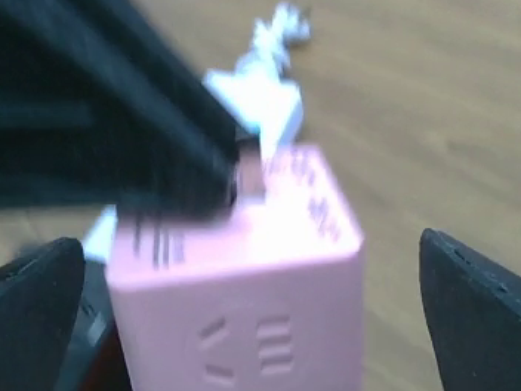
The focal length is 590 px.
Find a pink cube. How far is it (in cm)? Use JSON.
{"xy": [239, 308], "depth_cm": 13.2}
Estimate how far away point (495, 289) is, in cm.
10.2
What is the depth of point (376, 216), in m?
0.353
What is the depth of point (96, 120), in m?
0.128
